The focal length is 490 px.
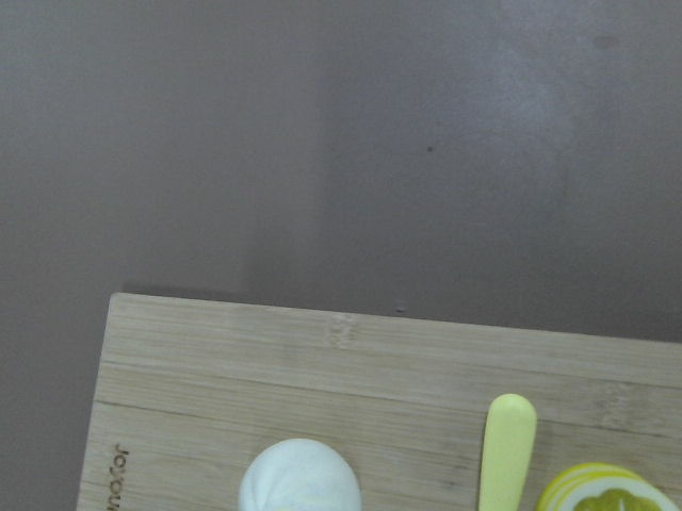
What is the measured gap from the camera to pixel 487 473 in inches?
9.05

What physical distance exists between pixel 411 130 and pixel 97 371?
0.244 meters

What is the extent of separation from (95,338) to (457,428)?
227 mm

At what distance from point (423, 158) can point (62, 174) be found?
245 mm

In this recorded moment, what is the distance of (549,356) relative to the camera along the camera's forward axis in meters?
0.239

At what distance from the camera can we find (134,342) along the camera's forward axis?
0.288 meters

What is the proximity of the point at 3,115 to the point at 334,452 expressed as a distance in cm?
33.4

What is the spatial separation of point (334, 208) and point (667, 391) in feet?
0.629

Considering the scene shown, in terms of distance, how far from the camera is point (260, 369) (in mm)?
269

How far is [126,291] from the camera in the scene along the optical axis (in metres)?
0.313

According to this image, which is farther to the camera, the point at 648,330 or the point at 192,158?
the point at 192,158

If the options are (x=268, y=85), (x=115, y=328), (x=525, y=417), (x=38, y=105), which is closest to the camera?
(x=525, y=417)

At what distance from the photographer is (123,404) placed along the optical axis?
283 millimetres

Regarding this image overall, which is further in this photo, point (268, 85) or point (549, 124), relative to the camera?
point (268, 85)

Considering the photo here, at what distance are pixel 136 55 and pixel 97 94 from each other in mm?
38

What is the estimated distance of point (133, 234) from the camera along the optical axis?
1.047 ft

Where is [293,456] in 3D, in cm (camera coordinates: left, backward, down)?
(2.3, -23.4, 9.6)

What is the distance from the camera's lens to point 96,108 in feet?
1.119

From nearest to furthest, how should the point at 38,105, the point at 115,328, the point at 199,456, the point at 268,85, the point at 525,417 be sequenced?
the point at 525,417 < the point at 199,456 < the point at 115,328 < the point at 268,85 < the point at 38,105

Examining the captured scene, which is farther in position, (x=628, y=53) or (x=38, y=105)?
(x=38, y=105)

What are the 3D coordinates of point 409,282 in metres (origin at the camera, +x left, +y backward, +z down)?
(-0.038, -0.277, 0.016)

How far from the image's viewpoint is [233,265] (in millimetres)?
301

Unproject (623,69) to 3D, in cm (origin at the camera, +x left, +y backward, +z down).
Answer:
(-15.5, -27.1, -10.2)
